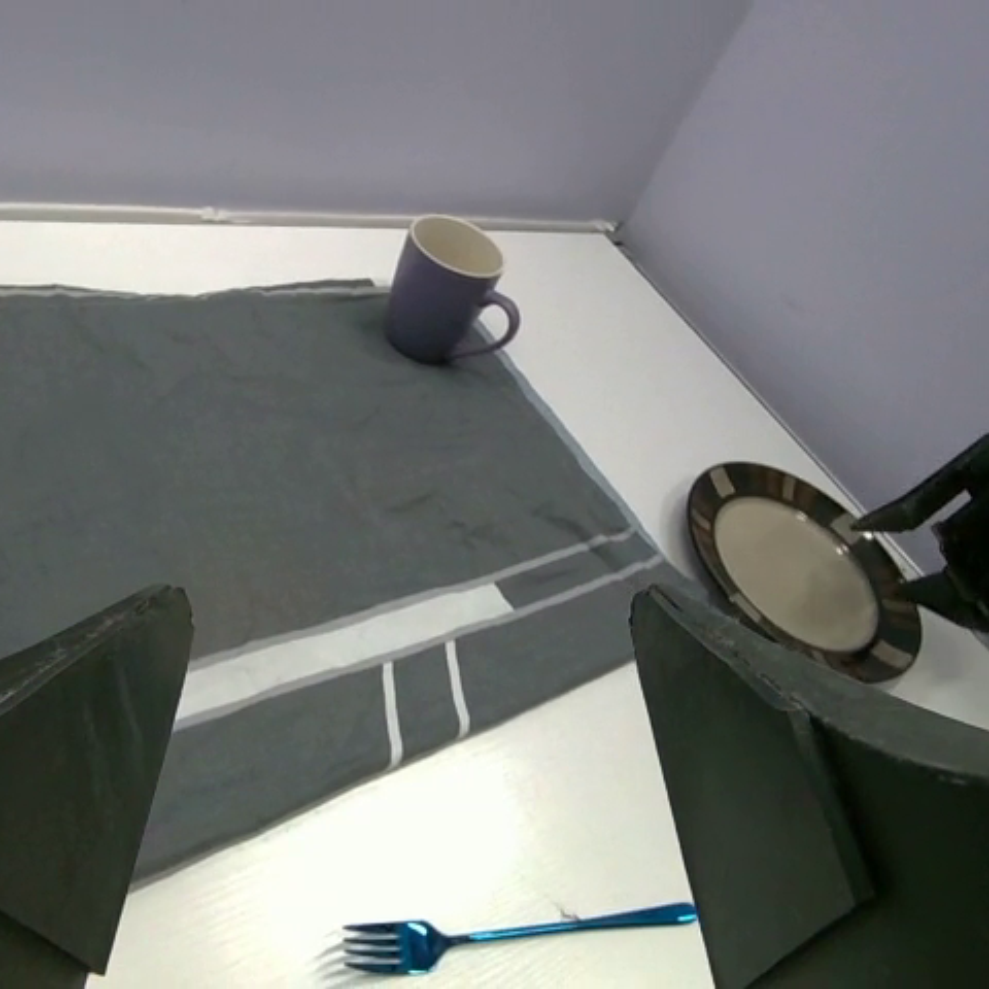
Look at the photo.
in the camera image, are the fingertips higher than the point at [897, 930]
yes
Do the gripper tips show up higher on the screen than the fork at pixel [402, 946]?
yes
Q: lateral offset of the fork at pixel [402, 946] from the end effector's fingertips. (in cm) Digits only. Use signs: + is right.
-1.3
